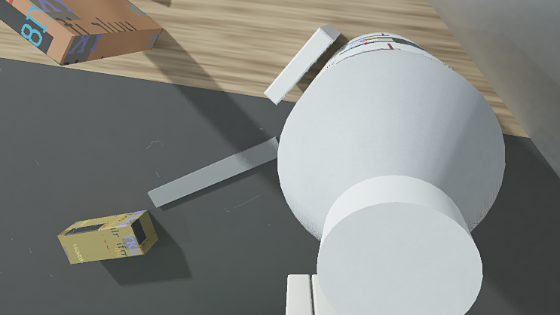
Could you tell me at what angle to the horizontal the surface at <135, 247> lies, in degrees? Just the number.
1
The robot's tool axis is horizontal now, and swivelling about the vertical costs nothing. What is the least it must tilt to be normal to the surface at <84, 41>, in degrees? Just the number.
0
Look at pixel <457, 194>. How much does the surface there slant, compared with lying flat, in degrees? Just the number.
60
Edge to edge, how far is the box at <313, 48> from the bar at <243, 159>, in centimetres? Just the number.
3.7
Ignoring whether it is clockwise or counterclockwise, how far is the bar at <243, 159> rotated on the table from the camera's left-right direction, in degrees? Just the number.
26
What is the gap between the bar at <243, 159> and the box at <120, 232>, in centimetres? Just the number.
1.0
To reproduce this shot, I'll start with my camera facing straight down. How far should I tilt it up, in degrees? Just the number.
22
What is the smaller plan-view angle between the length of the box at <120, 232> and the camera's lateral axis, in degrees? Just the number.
15
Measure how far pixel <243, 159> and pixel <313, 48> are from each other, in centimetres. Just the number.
11.1
